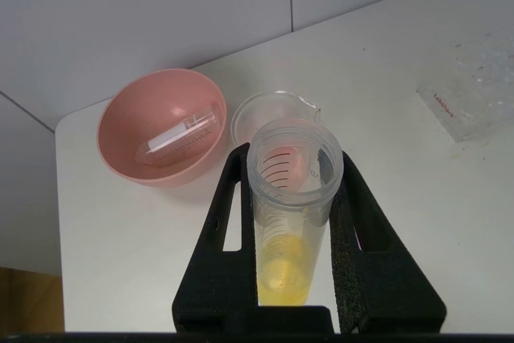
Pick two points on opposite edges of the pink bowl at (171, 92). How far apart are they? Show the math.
Physical span ≈ 14.5 cm
Edges: (98, 128), (225, 128)
Apparent span = 225 - 98 = 127 px
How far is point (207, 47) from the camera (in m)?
0.459
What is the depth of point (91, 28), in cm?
37.1
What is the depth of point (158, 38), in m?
0.418
